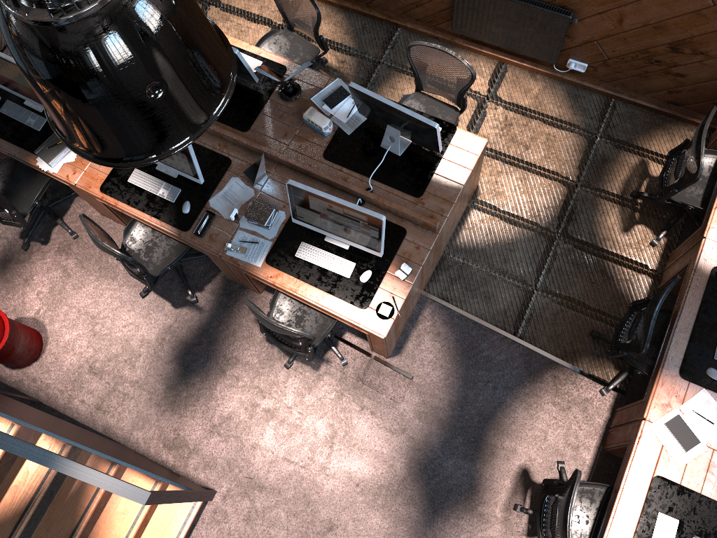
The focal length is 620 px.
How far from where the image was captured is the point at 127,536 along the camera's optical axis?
4.27m

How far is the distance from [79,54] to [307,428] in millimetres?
4072

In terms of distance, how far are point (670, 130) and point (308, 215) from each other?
11.1ft

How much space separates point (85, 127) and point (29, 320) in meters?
4.72

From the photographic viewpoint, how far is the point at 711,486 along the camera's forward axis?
3.82 metres

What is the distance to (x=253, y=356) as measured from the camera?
5074 millimetres

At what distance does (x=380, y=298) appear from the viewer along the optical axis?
173 inches

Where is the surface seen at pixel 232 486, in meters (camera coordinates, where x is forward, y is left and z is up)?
(4.74, 0.96, -1.66)

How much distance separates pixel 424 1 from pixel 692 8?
2230 mm

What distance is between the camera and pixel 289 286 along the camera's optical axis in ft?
14.7

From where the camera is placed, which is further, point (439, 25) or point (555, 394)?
point (439, 25)

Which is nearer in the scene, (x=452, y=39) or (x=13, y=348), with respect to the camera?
(x=13, y=348)

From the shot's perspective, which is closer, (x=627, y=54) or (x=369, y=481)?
(x=369, y=481)

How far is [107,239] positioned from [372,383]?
7.54 feet

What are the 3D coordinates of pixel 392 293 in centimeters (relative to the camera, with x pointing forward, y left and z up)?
(439, -24, -18)

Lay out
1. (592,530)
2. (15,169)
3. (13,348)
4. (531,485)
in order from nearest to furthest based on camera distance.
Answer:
(592,530), (531,485), (13,348), (15,169)

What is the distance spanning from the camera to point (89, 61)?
1.12 meters

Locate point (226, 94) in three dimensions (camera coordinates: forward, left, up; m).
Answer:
(1.39, 0.29, 0.39)

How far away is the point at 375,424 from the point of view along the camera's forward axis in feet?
15.8

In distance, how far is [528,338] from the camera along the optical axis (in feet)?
16.2

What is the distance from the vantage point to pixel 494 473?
4629 mm

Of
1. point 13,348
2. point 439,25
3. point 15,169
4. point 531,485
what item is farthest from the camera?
point 439,25

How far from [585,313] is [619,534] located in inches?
69.1
